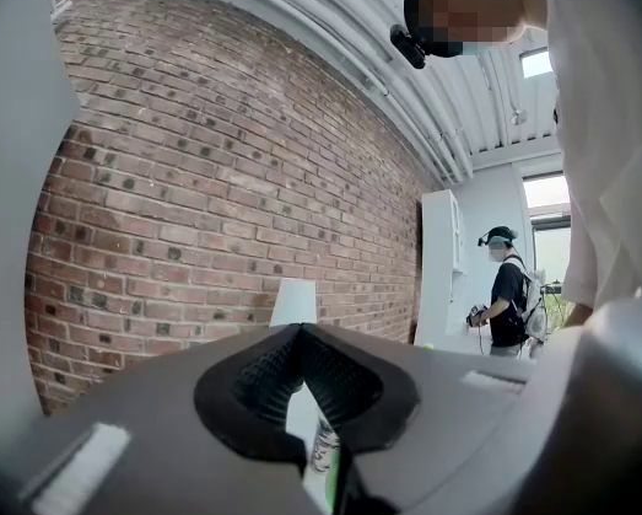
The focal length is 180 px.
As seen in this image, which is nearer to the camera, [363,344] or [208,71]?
[363,344]

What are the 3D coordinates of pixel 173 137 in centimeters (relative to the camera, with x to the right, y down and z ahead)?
(-47.5, -38.1, 41.3)

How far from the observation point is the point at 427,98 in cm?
125.6

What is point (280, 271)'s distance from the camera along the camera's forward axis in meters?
0.706

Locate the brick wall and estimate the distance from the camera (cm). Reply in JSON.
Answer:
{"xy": [197, 194], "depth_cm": 49.0}

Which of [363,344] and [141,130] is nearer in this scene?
[363,344]

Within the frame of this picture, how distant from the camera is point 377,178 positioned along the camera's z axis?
3.917 feet

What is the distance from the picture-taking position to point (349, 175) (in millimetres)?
983

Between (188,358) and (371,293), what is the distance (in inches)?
44.67

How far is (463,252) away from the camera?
1.810 meters

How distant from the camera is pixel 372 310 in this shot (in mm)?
1146

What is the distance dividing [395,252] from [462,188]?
219.5 centimetres

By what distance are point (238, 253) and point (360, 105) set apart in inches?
54.05

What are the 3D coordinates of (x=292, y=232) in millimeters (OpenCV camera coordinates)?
(-114, -99, 739)

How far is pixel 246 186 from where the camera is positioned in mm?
598

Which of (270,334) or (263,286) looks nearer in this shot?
(270,334)

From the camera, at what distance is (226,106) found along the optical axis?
0.513 metres

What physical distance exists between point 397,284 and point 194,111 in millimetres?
1543
